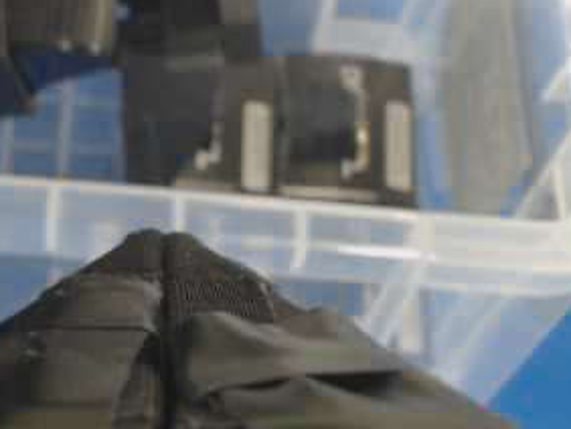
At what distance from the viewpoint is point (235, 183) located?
0.457m

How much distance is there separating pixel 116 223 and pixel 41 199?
0.019 m

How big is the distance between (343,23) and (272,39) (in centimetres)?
3.0

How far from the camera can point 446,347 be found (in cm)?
40.5

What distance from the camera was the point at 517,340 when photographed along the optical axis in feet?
1.277

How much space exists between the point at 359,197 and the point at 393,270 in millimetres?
135

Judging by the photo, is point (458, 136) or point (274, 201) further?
point (458, 136)

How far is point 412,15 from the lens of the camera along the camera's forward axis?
512mm

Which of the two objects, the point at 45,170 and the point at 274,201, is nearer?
the point at 274,201

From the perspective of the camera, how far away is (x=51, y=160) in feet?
1.636

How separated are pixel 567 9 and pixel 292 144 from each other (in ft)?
0.417

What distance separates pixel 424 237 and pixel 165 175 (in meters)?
0.143

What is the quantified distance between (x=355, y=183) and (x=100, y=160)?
0.345ft

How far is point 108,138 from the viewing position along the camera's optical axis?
0.509 m

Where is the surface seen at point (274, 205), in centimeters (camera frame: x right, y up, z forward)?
(-0.3, 0.2, 31.9)

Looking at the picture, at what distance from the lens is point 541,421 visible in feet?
1.563

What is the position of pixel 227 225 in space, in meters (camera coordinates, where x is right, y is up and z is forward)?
(-0.014, -0.003, 0.318)

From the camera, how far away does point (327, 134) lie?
1.553 feet

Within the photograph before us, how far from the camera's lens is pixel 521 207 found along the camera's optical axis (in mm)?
378

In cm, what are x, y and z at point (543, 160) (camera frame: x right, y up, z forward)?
(7.2, 1.5, 36.7)
